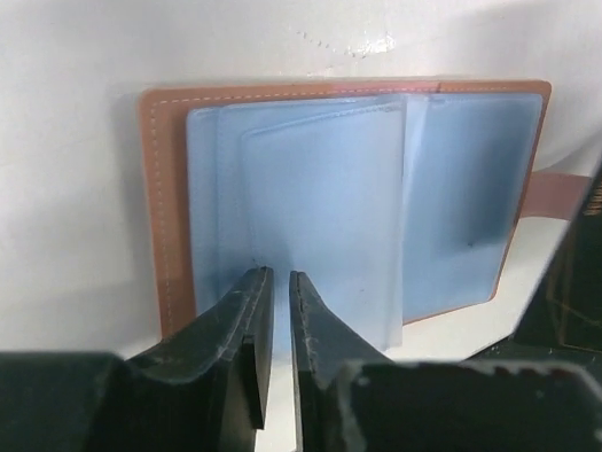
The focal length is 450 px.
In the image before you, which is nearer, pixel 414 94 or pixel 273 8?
pixel 273 8

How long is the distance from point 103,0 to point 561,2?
0.523ft

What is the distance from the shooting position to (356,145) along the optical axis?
0.486 ft

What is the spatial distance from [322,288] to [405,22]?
0.10 meters

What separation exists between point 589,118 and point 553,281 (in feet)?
0.34

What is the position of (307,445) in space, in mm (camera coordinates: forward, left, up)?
(58, -1, -28)

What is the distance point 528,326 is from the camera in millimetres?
150

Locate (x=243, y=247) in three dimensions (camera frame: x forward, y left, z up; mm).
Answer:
(145, 19, -7)

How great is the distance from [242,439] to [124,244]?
0.07m

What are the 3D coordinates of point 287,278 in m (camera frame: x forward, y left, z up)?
(0.158, 0.005, -0.018)

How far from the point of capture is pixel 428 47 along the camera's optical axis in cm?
15.1

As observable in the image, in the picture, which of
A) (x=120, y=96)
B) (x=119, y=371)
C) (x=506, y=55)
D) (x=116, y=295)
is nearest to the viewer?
(x=119, y=371)

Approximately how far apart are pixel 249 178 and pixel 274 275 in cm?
3.8

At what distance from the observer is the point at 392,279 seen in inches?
7.13

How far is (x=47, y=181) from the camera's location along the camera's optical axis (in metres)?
0.12

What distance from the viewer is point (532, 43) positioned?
16.9cm

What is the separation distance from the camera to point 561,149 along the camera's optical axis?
20.2cm

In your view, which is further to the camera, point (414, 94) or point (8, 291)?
point (414, 94)

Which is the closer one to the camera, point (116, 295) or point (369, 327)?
point (116, 295)

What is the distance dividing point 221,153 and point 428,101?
0.245 ft

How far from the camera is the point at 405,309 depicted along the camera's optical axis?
195mm

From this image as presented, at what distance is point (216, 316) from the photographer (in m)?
0.10

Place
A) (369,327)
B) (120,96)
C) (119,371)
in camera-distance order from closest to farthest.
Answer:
(119,371), (120,96), (369,327)
